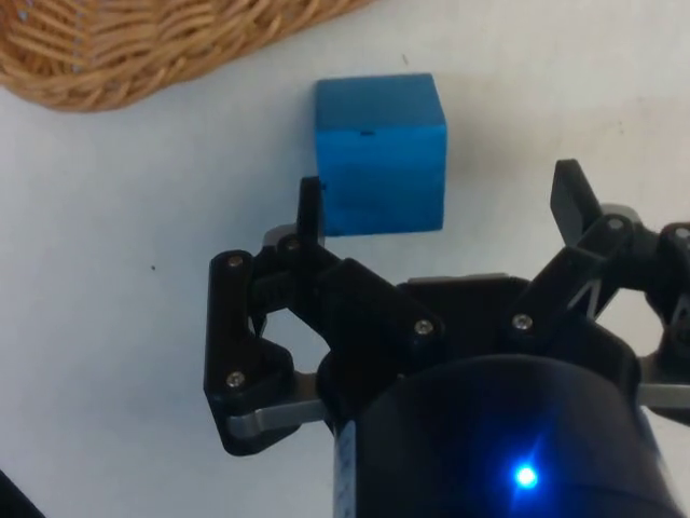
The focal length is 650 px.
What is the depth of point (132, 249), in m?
0.341
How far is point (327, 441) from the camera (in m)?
0.446
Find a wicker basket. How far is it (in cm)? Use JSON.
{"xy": [72, 54], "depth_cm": 22.8}
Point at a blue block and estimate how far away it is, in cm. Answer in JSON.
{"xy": [382, 134], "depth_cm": 24.4}
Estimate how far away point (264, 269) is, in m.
0.181
